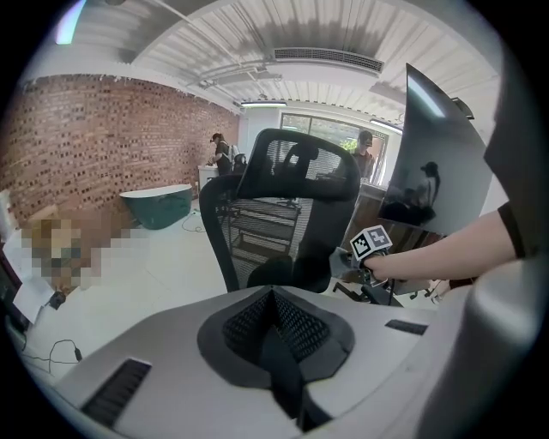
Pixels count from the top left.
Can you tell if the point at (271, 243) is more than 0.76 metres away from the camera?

no

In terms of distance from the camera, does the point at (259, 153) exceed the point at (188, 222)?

no

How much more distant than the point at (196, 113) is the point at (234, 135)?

1.47 metres

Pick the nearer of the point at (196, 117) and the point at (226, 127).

the point at (196, 117)

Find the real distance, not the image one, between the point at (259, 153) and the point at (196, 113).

3.29 metres

